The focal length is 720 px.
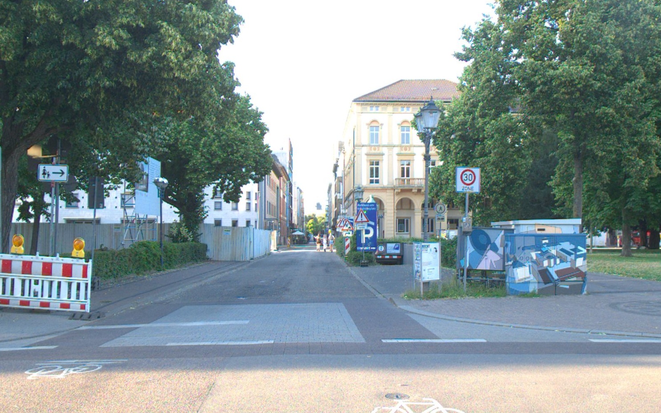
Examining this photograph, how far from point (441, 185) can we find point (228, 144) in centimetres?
1904

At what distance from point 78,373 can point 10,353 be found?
247cm

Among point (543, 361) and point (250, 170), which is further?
point (250, 170)

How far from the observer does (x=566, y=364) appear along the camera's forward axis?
8.06 m

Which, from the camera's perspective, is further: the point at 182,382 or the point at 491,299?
the point at 491,299

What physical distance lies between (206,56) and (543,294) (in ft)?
30.1

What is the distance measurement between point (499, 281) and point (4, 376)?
40.7 feet

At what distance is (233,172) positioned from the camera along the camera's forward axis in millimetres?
45919

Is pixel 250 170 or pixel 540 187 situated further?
pixel 540 187

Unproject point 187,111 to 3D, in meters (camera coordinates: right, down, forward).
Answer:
(-3.42, -2.16, 17.24)

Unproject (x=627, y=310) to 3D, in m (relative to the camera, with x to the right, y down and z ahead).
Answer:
(5.67, 1.89, 13.60)

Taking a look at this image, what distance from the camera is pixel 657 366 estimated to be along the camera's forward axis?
315 inches

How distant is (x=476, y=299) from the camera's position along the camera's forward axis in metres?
15.8

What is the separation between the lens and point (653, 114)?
3447 cm

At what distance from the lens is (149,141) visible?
2495cm

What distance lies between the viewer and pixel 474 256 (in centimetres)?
1786

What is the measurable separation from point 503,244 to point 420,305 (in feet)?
11.9

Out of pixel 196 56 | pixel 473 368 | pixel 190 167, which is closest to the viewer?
pixel 473 368

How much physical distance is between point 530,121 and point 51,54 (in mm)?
22677

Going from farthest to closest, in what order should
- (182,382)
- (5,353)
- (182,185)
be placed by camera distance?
(182,185) > (5,353) > (182,382)

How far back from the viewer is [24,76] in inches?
680

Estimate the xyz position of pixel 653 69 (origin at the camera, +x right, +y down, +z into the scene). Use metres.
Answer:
(12.41, -5.03, 27.52)

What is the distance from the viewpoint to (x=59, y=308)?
13984 mm
